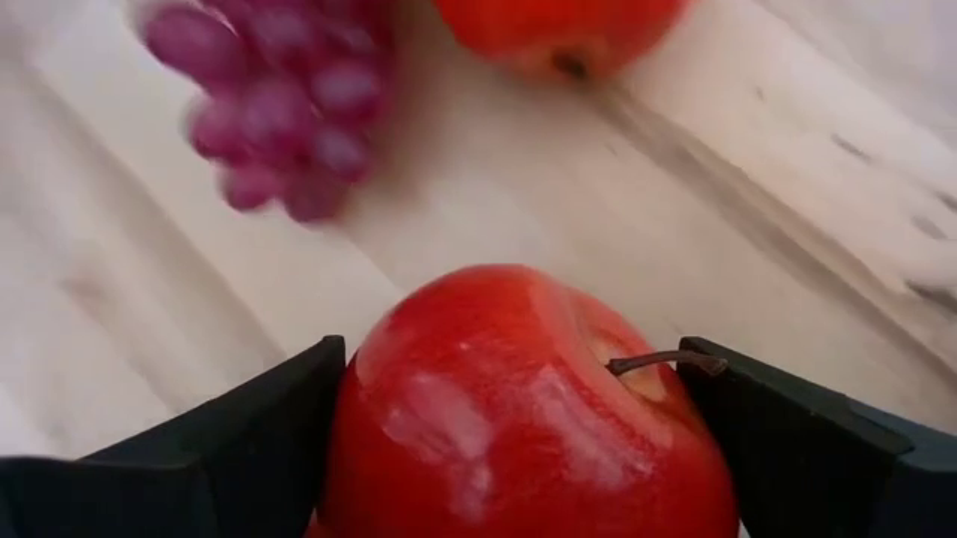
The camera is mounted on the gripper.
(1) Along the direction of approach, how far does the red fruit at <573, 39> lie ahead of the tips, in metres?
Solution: 0.029
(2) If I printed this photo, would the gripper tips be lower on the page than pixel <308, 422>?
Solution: no
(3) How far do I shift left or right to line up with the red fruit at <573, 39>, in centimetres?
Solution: right by 1.2
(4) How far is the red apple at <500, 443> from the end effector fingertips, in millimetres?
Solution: 40
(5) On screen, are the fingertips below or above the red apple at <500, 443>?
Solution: above
